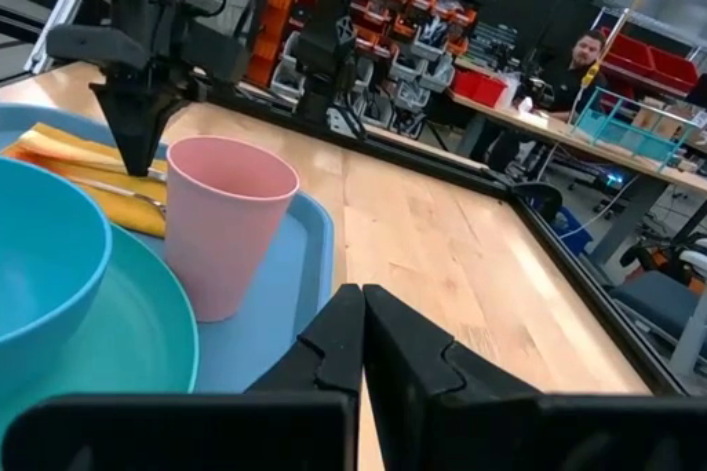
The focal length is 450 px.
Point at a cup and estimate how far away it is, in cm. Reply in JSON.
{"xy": [234, 174], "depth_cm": 29.7}
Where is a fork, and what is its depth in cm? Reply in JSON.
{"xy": [106, 187], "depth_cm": 36.9}
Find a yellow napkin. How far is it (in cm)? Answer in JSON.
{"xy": [134, 214], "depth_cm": 35.5}
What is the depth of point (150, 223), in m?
0.355
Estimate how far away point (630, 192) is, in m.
2.937
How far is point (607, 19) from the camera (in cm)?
371.9
